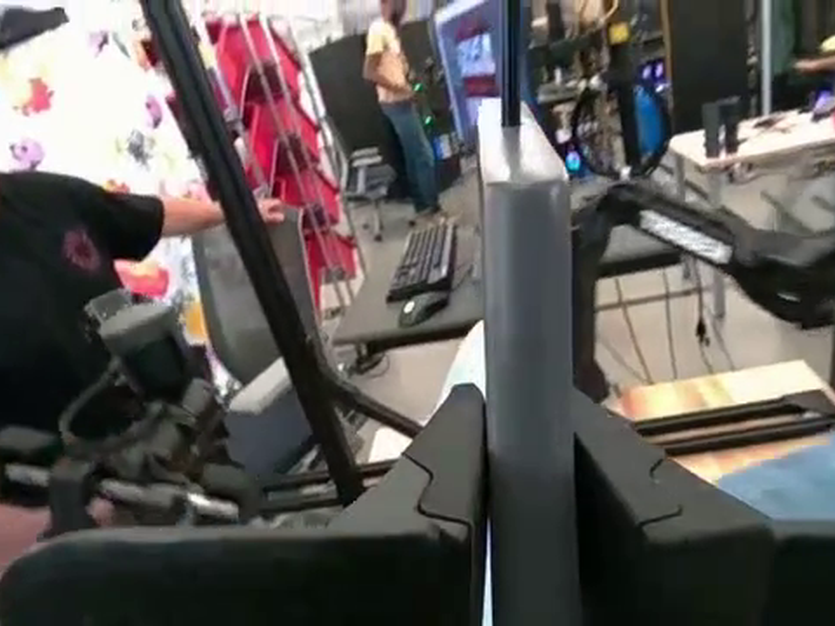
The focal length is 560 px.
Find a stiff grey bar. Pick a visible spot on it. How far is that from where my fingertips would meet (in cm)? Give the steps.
Where the fingertips would meet: at (516, 408), depth: about 10.9 cm
Stiff grey bar: at (534, 270), depth: about 7.6 cm
Ahead = object depth - fingertip depth = 7.6 - 10.9 = -3.3 cm
Right of the fingertips: about -0.1 cm
Down from the fingertips: about -2.4 cm
Total distance = sqrt(ahead^2 + right^2 + down^2) = sqrt((-3.3)^2 + (-0.1)^2 + (-2.4)^2) = 4.1 cm
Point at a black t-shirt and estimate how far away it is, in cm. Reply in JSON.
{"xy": [40, 346], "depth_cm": 67.3}
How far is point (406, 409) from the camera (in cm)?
247.5
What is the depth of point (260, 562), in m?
0.034
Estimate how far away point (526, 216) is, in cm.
7.4
